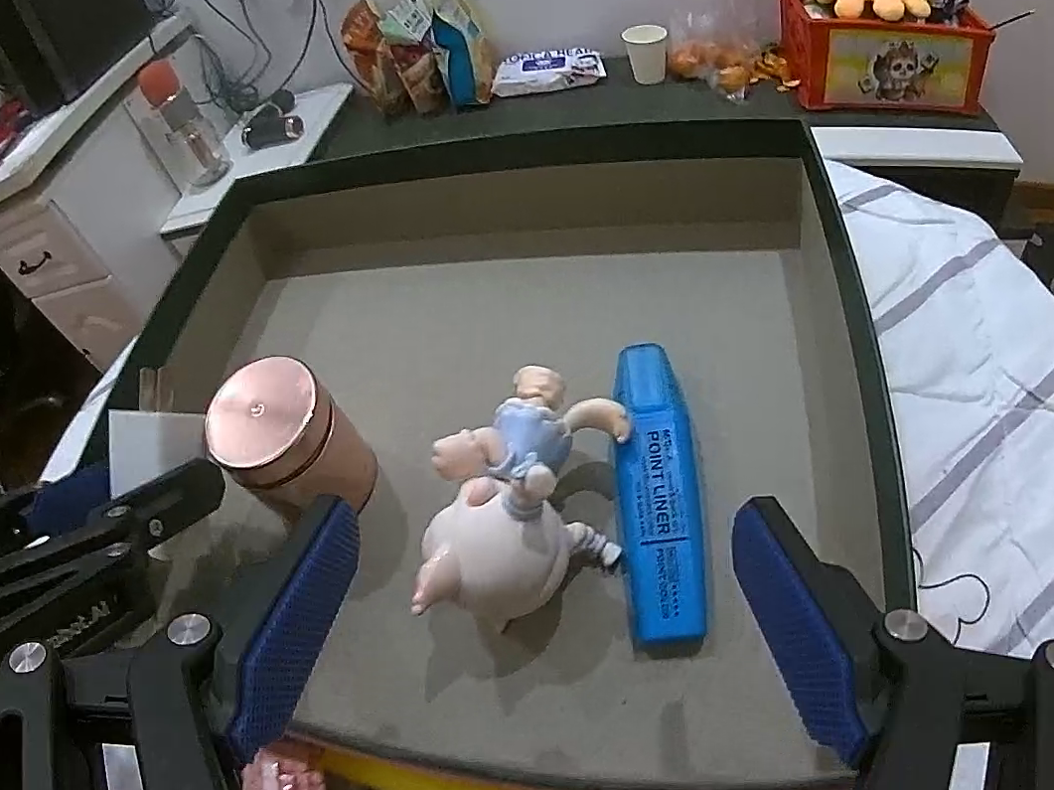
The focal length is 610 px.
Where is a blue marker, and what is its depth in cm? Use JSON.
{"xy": [655, 467], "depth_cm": 19.1}
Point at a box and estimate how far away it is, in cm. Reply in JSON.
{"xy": [870, 64], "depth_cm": 76.1}
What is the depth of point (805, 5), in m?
0.782
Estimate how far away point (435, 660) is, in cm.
18.0
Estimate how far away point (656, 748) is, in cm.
15.0
